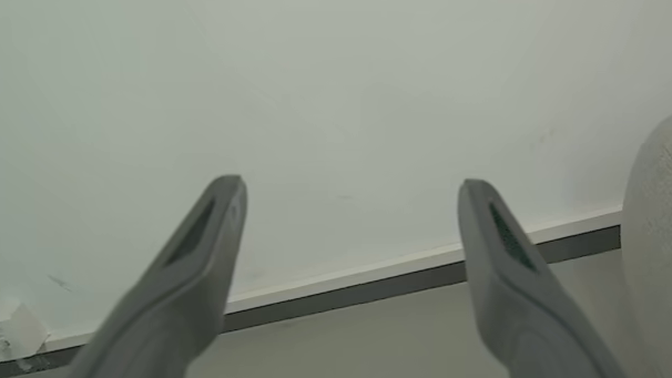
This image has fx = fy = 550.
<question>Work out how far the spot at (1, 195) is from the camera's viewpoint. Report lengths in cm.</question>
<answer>88.7</answer>
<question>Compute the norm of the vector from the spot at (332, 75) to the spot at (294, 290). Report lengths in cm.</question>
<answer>37.6</answer>
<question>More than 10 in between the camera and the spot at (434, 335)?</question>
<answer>yep</answer>
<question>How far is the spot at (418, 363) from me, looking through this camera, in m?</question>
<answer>0.759</answer>
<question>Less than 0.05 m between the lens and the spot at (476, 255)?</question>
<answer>nope</answer>
